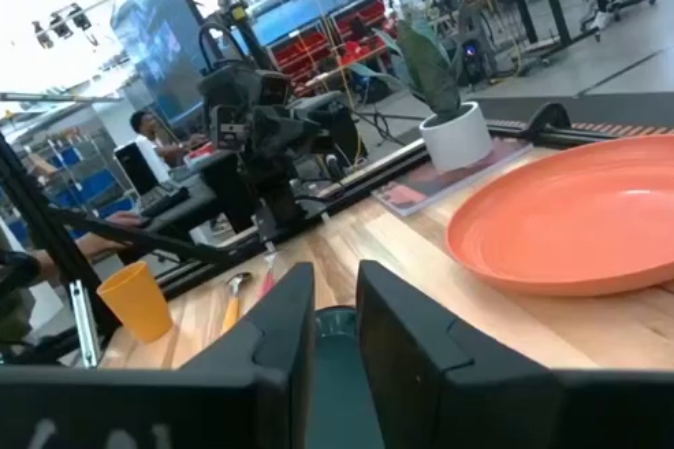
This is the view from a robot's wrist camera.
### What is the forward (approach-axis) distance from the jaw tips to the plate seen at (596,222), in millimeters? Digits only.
291

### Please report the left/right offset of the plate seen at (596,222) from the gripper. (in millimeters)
275 right

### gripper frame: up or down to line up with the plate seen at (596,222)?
down

